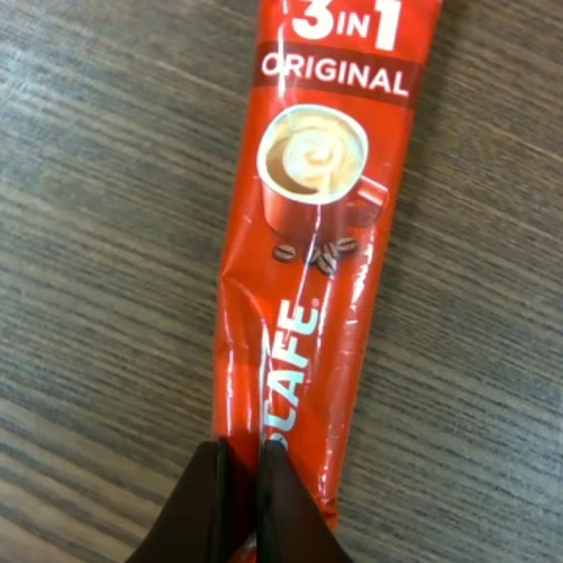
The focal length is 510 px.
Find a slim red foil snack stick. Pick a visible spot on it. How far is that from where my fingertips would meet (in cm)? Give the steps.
Where the fingertips would meet: pixel (241, 466), depth ≈ 9.5 cm
Slim red foil snack stick: pixel (343, 47), depth ≈ 8.6 cm
Forward = object depth - fingertip depth = 8.6 - 9.5 = -0.9 cm
Right of the fingertips ≈ 1.7 cm
Down from the fingertips ≈ -7.5 cm
Distance = sqrt(forward^2 + right^2 + down^2) = sqrt((-0.9)^2 + 1.7^2 + (-7.5)^2) = 7.7 cm
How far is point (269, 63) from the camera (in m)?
0.089
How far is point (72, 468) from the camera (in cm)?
10.4
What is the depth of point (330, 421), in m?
0.092
